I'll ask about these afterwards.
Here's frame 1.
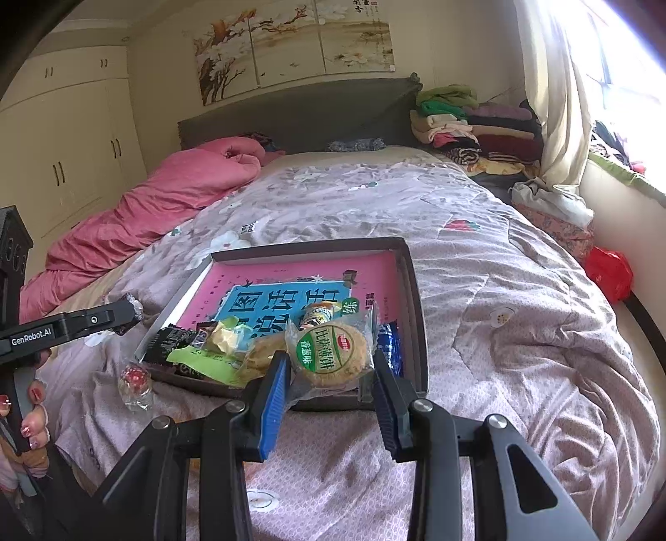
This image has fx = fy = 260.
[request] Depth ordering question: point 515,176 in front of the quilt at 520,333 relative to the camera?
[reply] No.
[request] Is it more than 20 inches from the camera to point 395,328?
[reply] No.
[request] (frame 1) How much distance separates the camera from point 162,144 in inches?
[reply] 75.9
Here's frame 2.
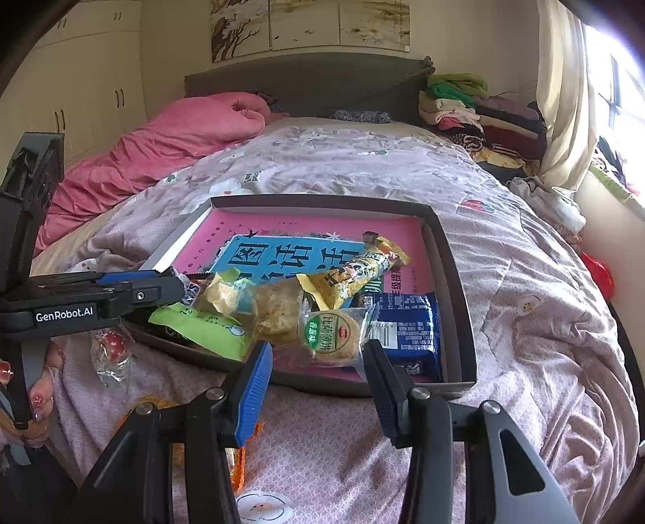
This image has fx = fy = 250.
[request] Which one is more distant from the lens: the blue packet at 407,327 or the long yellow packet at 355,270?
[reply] long yellow packet
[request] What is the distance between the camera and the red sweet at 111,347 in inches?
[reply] 5.4
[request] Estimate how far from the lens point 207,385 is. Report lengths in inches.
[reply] 5.9
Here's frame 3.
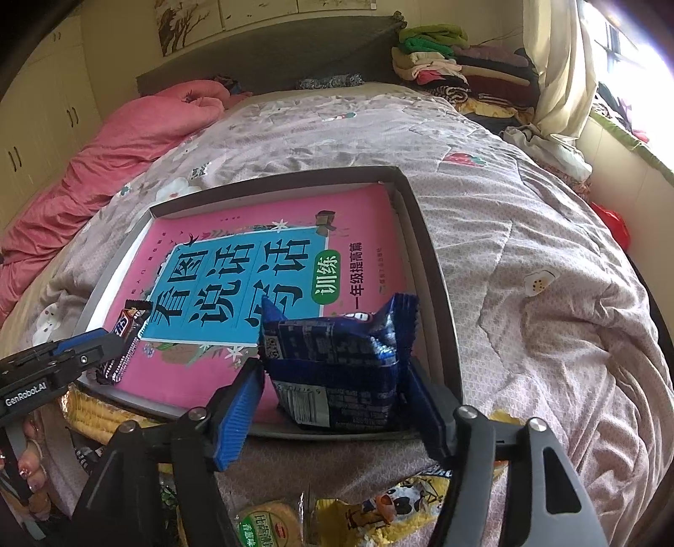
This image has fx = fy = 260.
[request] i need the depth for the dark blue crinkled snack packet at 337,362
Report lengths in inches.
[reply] 3.6
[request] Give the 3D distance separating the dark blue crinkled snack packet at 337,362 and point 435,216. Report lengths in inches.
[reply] 7.3
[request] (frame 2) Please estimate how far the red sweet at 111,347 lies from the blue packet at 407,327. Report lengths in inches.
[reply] 8.8
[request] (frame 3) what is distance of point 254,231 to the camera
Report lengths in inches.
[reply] 9.0
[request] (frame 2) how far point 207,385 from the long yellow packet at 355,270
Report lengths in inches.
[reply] 5.5
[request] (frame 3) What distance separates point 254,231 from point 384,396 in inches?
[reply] 7.6
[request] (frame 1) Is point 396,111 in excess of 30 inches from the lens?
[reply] Yes.
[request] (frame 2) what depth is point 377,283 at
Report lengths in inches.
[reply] 8.7
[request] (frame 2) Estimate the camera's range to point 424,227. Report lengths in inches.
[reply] 10.5
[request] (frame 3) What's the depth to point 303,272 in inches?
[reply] 7.5
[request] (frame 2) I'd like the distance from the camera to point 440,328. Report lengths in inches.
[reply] 6.8
